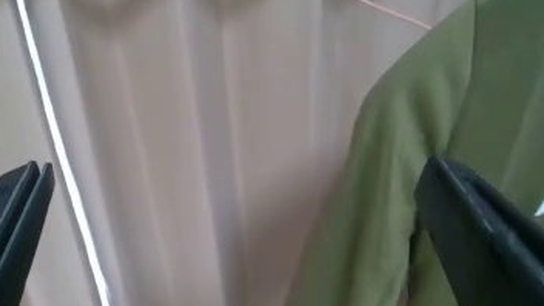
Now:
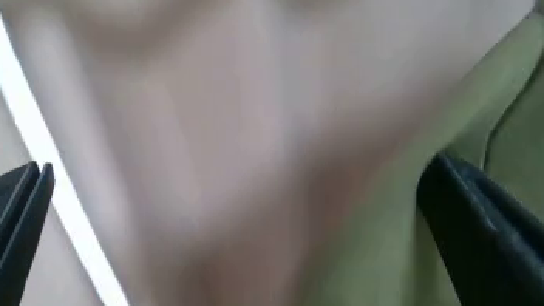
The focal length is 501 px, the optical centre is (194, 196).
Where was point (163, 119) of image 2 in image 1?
[118, 70]
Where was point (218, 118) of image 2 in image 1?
[155, 74]
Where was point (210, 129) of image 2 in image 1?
[150, 81]
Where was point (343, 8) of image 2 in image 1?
[242, 14]
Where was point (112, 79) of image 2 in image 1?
[88, 37]
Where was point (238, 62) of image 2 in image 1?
[170, 39]
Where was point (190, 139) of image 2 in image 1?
[136, 87]
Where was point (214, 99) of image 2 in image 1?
[153, 61]
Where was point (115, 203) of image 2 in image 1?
[80, 115]
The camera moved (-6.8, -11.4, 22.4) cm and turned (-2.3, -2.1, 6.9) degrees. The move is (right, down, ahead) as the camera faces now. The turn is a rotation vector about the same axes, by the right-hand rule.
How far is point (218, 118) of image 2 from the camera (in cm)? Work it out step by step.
In image 1: (155, 74)
Lens distortion: small
Without the rotation = (155, 74) rotated by (2.3, 2.1, -6.9) degrees = (157, 57)
Disparity in x = 157 - 218 = -61 px
Pixels from centre = 157 - 194 = -37 px
Depth = (focal length * move right - pixels from centre * move ahead) / disparity = (501 * (-6.8) - (-37) * 22.4) / (-61) = (-3406.8 - (-828.8)) / (-61) = -2578 / (-61) = 42.3 cm
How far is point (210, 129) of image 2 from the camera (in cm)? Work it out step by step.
In image 1: (150, 81)
Lens distortion: small
Without the rotation = (150, 81) rotated by (2.3, 2.1, -6.9) degrees = (153, 65)
Disparity in y = 65 - 129 = -64 px
Pixels from centre = 65 - 196 = -131 px
Depth = (focal length * move down - pixels from centre * move ahead) / disparity = (501 * (-11.4) - (-131) * 22.4) / (-64) = (-5711.4 - (-2934.4)) / (-64) = -2777 / (-64) = 43.4 cm
